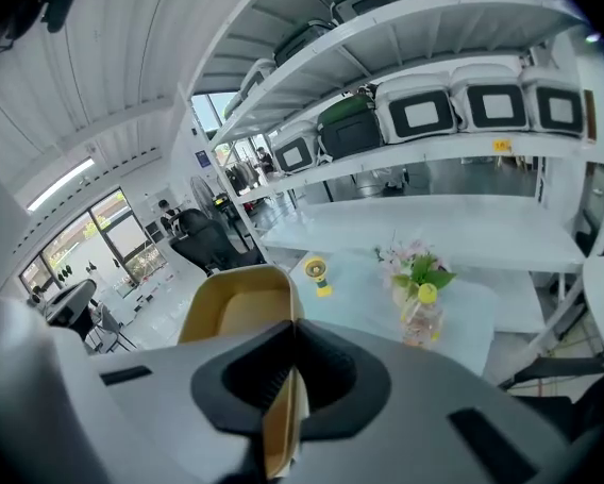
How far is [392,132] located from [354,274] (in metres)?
0.572

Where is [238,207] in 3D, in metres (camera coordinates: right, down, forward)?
(-0.465, -0.251, 1.118)

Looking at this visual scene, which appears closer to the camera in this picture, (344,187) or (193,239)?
(193,239)

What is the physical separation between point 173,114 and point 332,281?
3041mm

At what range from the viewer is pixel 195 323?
0.135 meters

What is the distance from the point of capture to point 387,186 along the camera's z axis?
2.083 m

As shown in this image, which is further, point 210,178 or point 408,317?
point 210,178

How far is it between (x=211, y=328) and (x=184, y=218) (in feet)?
3.563

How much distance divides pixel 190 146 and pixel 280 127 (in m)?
3.646

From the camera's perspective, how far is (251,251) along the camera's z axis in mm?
1634

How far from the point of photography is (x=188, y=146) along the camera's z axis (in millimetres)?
3149

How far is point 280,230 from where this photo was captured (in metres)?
1.263

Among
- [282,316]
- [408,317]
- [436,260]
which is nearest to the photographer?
[282,316]

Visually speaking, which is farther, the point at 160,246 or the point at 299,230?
the point at 160,246

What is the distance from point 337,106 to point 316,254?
751 millimetres

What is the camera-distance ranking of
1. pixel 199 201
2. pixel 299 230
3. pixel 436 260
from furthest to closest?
1. pixel 199 201
2. pixel 299 230
3. pixel 436 260

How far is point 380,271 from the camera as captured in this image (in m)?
0.554

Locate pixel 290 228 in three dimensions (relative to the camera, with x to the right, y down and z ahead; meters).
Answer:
(-0.085, -0.106, 1.223)

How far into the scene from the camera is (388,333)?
36.3 cm

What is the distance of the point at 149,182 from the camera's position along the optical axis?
8.307ft

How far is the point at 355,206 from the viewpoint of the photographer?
1.131 m

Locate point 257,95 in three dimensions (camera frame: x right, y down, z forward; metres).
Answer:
(-0.175, -0.603, 0.506)

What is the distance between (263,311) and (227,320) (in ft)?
0.141
